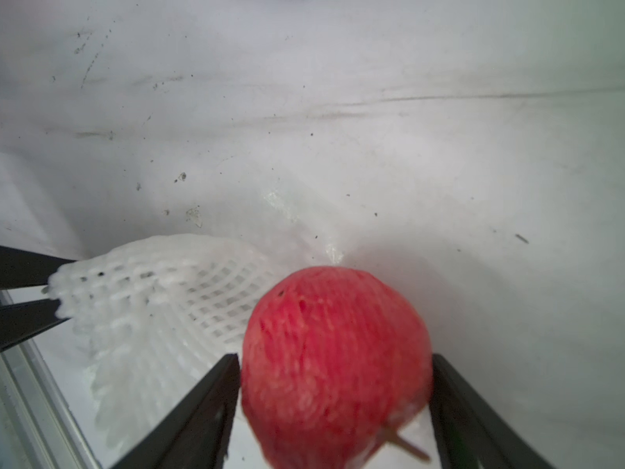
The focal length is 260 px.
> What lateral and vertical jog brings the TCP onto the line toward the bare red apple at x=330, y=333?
Left 0.1 centimeters / up 3.1 centimeters
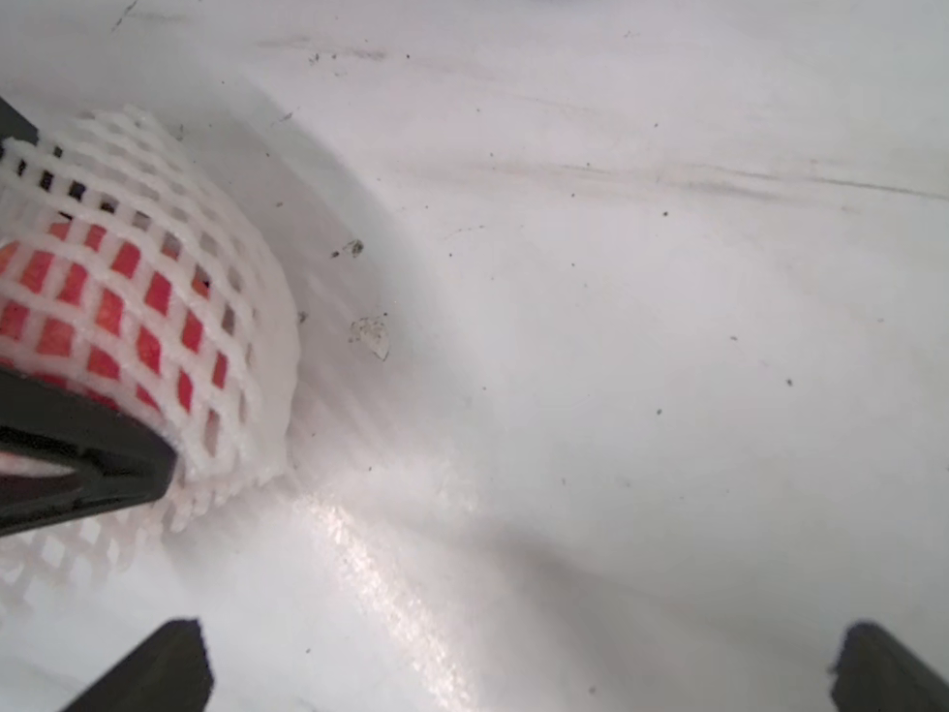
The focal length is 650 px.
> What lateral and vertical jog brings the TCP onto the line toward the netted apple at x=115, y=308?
Left 8.0 centimeters / up 3.0 centimeters
